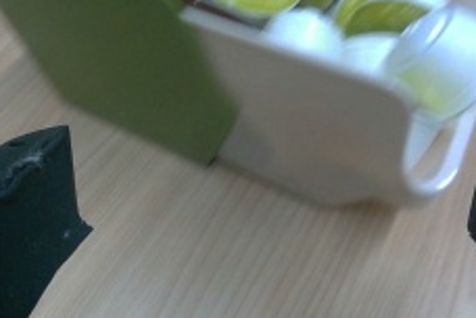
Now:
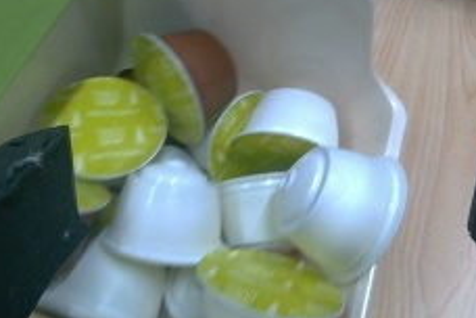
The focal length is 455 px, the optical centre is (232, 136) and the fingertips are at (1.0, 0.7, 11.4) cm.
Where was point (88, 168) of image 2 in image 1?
[240, 3]
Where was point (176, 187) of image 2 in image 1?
[311, 26]
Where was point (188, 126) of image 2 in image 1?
out of view
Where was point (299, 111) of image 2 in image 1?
out of view
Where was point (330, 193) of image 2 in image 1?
[446, 39]
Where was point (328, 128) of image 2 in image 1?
[445, 3]
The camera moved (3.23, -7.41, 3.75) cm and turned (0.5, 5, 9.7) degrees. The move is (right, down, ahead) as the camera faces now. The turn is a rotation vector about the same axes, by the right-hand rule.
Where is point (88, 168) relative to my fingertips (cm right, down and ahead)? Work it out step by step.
In image 1: (240, 3)
Lens distortion: small
Without the rotation = (240, 3) rotated by (-0.5, -5, -9.7) degrees = (178, 11)
Parallax in y = 11 − 168 = -157 px
Pixels from centre = 11 − 136 = -125 px
Depth = (focal length × move down − pixels from centre × move ahead) ÷ parallax = (455 × (-7.41) − (-125) × 3.75) ÷ (-157) = (-3371.55 − (-468.75)) ÷ (-157) = -2902.8 ÷ (-157) = 18.5 cm
Right of the camera = (x − centre x) × depth ÷ focal length = (88 − 232) × 18.5 ÷ 455 = -5.9 cm
Down from the camera = (y − centre y) × depth ÷ focal length = (168 − 136) × 18.5 ÷ 455 = 1.3 cm
Offset = (right, down, depth) − fingertips = (-5.9, 1.3, 18.5) − (1.0, 0.7, 11.4) = (-6.9, 0.6, 7.1) cm
Would the fingertips close on that exact spot? no
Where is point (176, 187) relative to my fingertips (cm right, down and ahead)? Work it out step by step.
In image 1: (311, 26)
Lens distortion: small
Without the rotation = (311, 26) rotated by (-0.5, -5, -9.7) degrees = (252, 23)
Parallax in y = 23 − 187 = -164 px
Pixels from centre = 23 − 136 = -113 px
Depth = (focal length × move down − pixels from centre × move ahead) ÷ parallax = (455 × (-7.41) − (-113) × 3.75) ÷ (-164) = (-3371.55 − (-423.75)) ÷ (-164) = -2947.8 ÷ (-164) = 18.0 cm
Right of the camera = (x − centre x) × depth ÷ focal length = (176 − 232) × 18.0 ÷ 455 = -2.2 cm
Down from the camera = (y − centre y) × depth ÷ focal length = (187 − 136) × 18.0 ÷ 455 = 2.0 cm
Offset = (right, down, depth) − fingertips = (-2.2, 2.0, 18.0) − (1.0, 0.7, 11.4) = (-3.2, 1.3, 6.6) cm
Would the fingertips close on that exact spot? no
